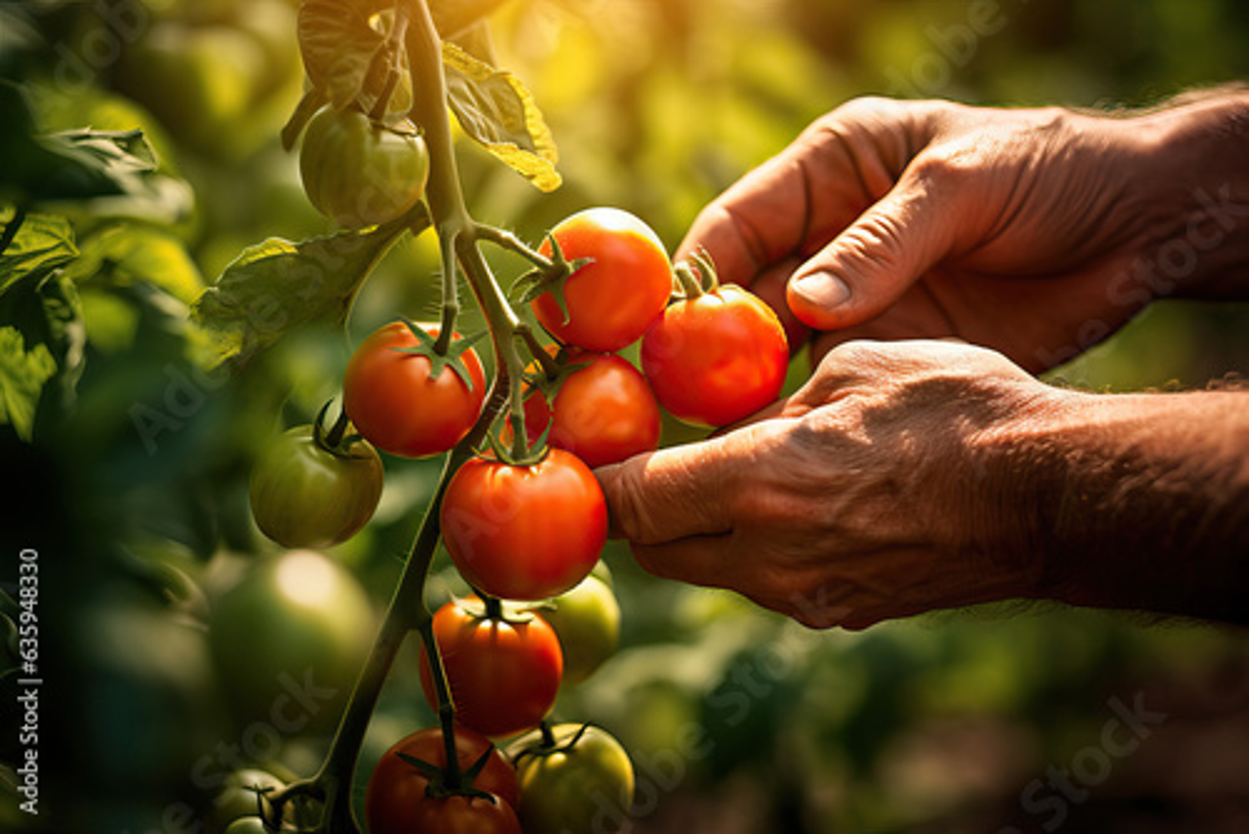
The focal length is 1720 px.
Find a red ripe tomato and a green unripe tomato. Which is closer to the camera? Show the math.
Red ripe tomato: pixel (525, 525), depth ≈ 53.3 cm
Green unripe tomato: pixel (291, 640), depth ≈ 60.4 cm
Compare the depths: 53.3 < 60.4
Closer to the camera: red ripe tomato
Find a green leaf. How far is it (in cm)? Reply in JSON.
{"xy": [288, 288], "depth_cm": 55.7}
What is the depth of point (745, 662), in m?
0.761
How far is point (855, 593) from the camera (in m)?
0.640
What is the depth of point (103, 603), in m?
0.581
